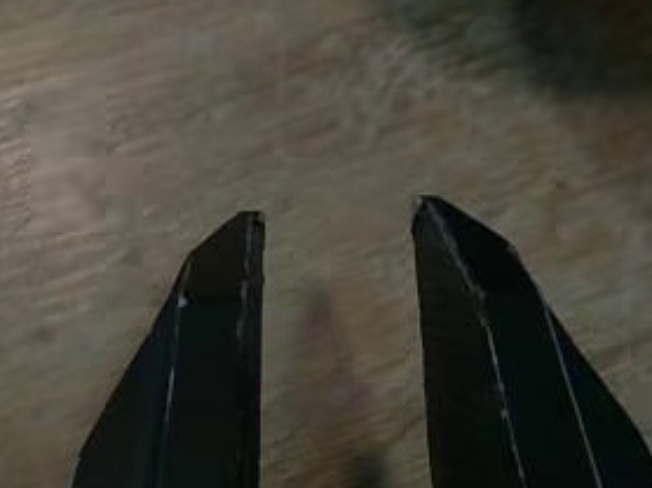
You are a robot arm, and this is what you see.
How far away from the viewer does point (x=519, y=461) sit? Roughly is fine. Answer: 7 centimeters
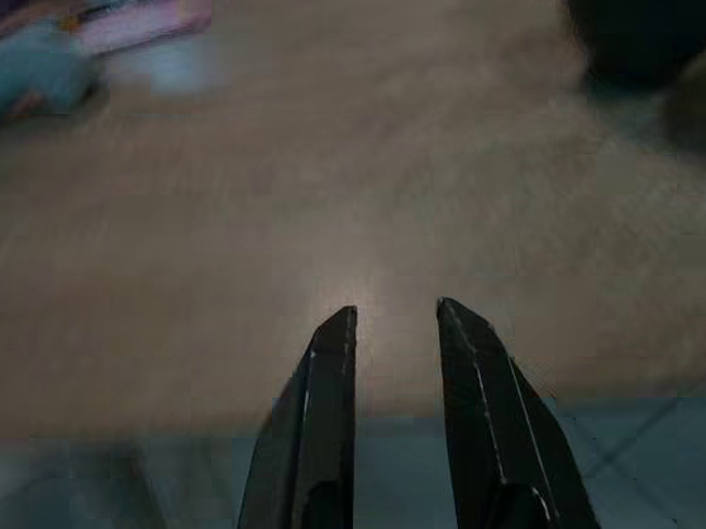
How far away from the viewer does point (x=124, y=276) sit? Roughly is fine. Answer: 23 centimeters
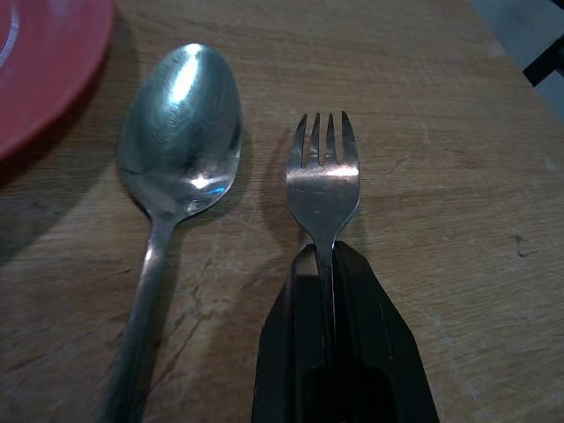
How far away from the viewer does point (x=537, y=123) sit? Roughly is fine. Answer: 22 centimeters
